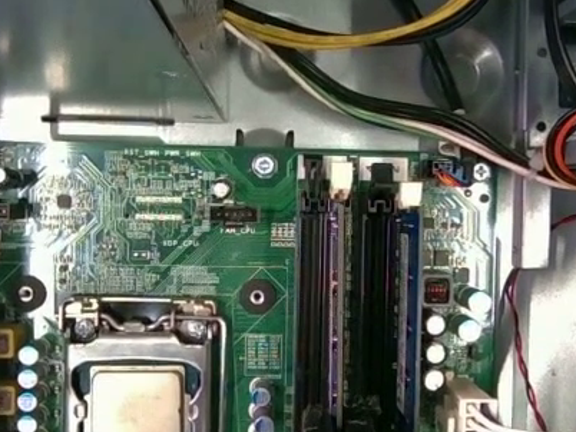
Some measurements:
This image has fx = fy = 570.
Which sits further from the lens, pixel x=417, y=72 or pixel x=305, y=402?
Pixel x=417, y=72.

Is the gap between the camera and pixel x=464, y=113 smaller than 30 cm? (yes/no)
Yes.

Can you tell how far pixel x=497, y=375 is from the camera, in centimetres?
~20.2 cm.

